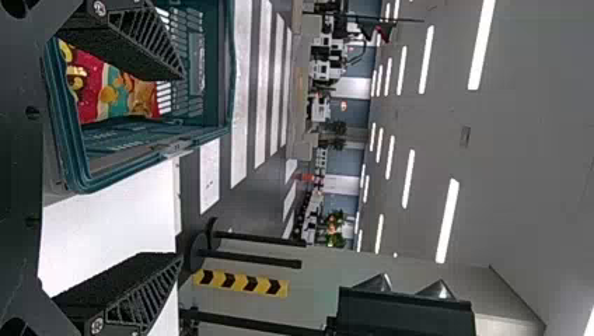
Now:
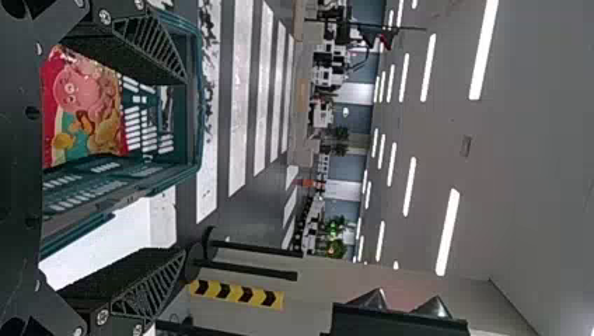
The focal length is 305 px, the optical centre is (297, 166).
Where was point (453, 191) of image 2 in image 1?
[452, 180]
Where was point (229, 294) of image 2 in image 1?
[234, 283]
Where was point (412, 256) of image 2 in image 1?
[412, 246]
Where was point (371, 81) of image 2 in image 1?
[369, 76]
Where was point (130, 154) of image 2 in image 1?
[161, 118]
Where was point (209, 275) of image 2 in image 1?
[213, 264]
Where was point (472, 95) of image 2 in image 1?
[471, 85]
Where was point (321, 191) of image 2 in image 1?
[319, 185]
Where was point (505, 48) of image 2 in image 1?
[503, 37]
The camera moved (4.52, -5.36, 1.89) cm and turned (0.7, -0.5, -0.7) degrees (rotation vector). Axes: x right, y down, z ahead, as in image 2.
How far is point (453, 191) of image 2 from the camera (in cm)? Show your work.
Match in image 1: (452, 180)
Lens distortion: small
With the camera's turn undone = (452, 180) rotated by (-0.7, 0.5, 0.7) degrees = (455, 186)
Parallax in y = 186 - 191 = -5 px, too small to triangulate
Depth by eye ≈ 400.3 cm
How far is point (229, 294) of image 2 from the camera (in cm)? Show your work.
Match in image 1: (234, 283)
Lens distortion: small
With the camera's turn undone = (234, 283) rotated by (-0.7, 0.5, 0.7) degrees = (235, 286)
Parallax in y = 286 - 294 = -8 px, too small to triangulate
Depth by eye ≈ 243.1 cm
